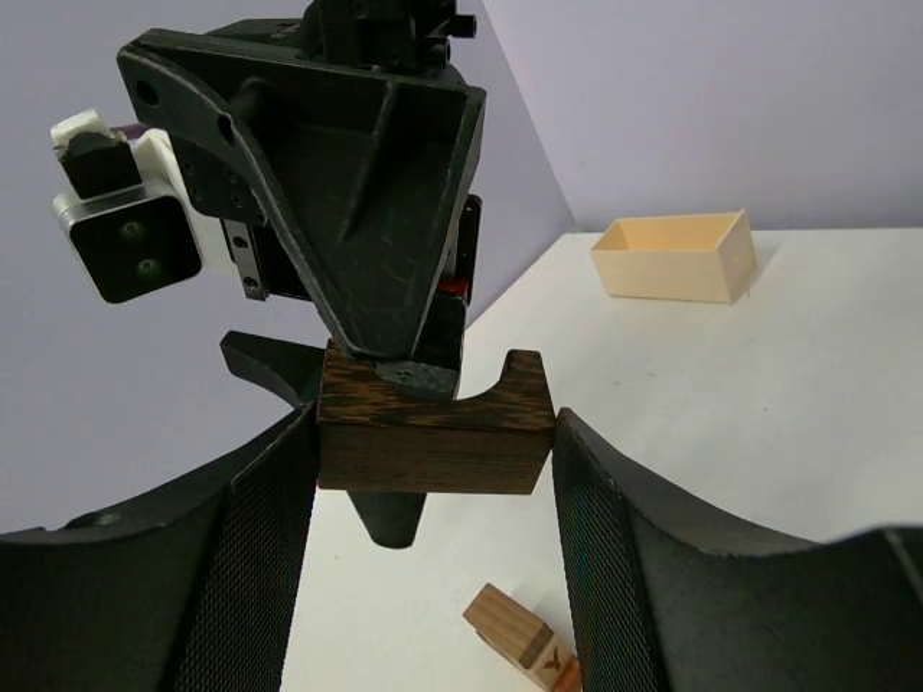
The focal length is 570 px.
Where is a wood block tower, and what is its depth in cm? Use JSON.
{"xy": [515, 642], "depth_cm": 37.0}
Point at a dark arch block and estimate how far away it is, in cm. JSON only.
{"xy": [433, 433], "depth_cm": 13.8}
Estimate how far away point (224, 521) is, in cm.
8.6
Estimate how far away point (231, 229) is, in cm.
20.6
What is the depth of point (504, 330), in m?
0.80
